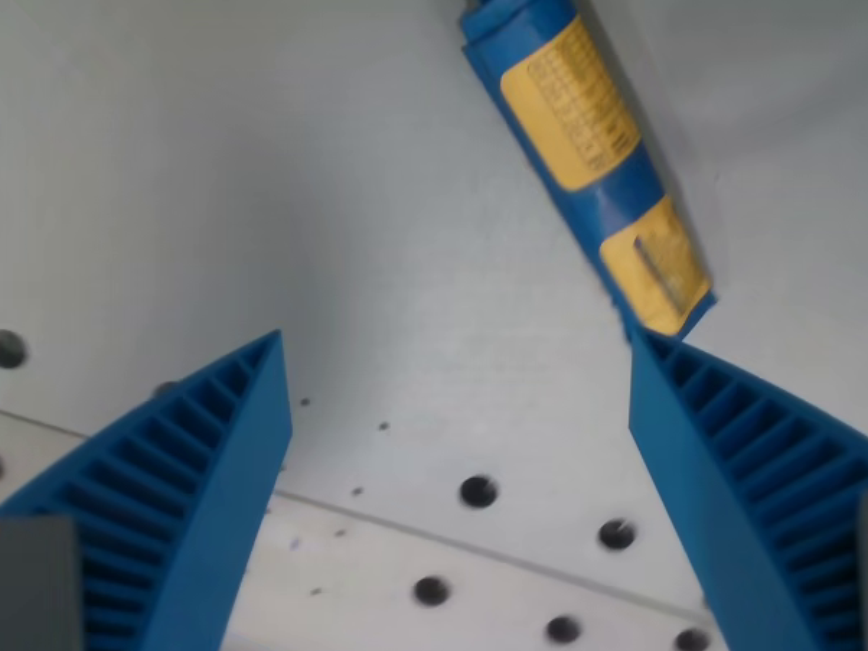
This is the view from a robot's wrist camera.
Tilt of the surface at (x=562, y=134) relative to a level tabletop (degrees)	15
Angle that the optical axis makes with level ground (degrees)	66
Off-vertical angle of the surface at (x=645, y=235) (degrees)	80
